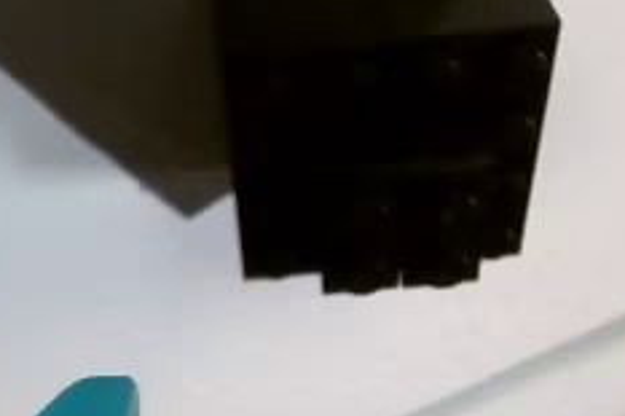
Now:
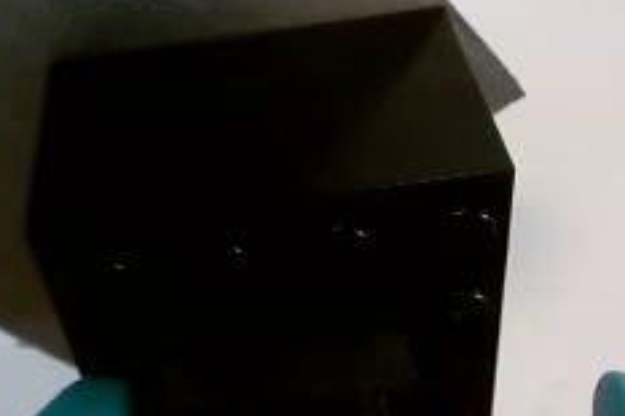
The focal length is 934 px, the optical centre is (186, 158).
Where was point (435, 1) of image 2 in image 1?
out of view
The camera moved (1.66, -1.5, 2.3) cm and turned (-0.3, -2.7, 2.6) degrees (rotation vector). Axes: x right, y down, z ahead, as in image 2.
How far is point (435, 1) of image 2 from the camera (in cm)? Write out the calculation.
In image 1: out of view, so can't triangulate
Estimated depth ≈ 6.9 cm
